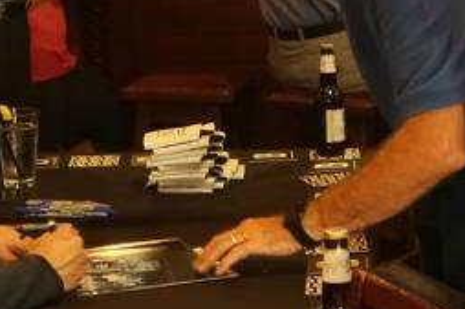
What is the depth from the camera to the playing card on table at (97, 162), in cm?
356.4
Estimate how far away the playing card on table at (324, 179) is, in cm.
333.8
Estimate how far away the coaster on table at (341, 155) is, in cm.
356.4
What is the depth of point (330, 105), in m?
3.545
